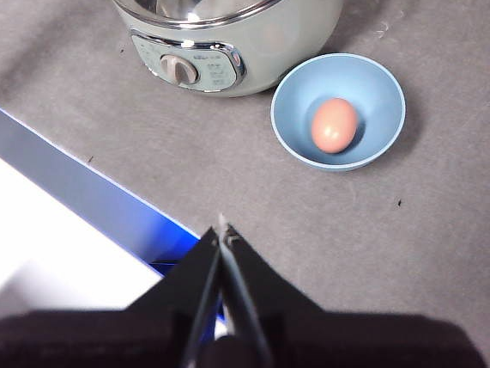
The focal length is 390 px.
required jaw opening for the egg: 4.3 cm.
